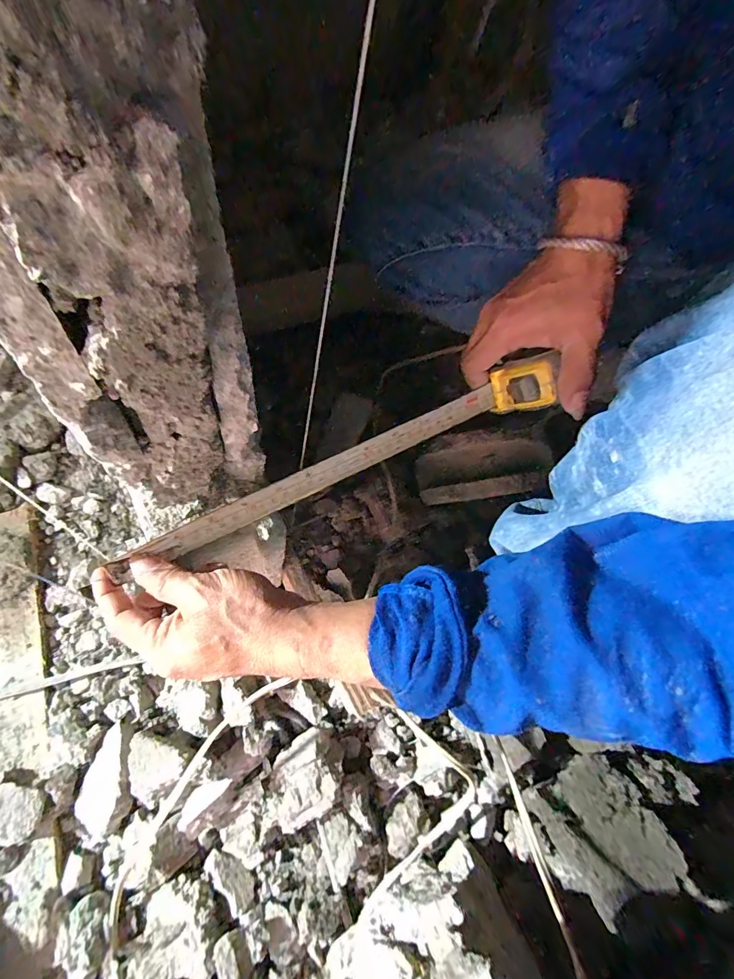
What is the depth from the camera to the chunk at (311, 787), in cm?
47.2
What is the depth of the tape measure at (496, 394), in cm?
31.3
